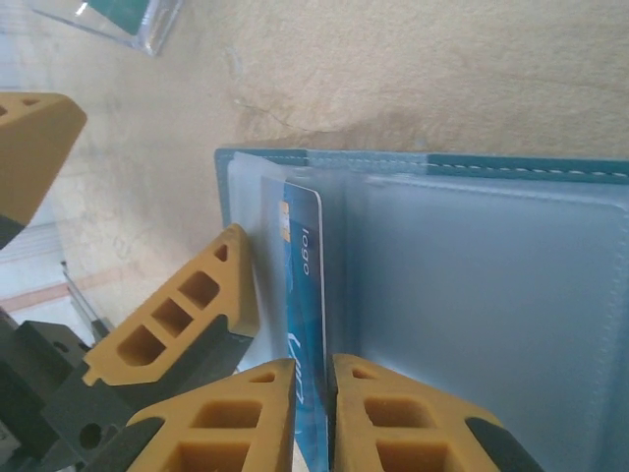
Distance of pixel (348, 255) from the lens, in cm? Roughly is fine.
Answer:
Depth: 12 cm.
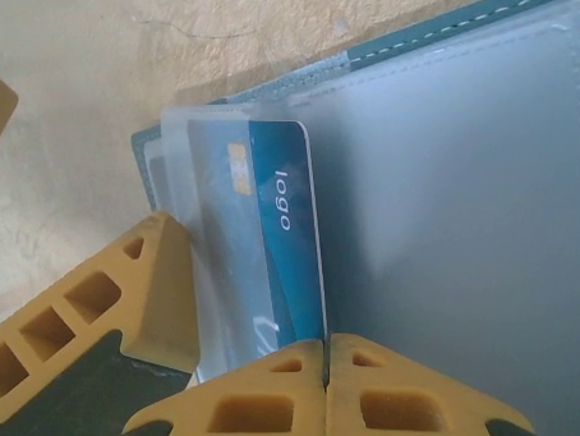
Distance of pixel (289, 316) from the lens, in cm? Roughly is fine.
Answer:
Depth: 11 cm.
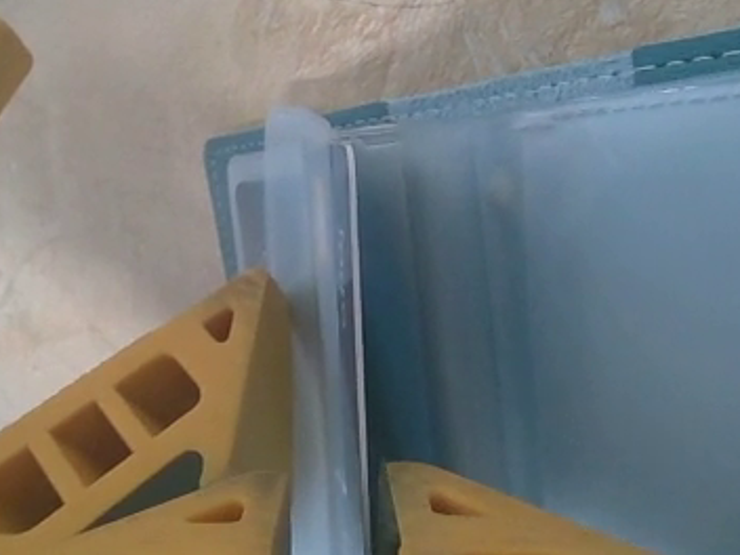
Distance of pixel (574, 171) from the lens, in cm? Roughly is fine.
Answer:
Depth: 10 cm.
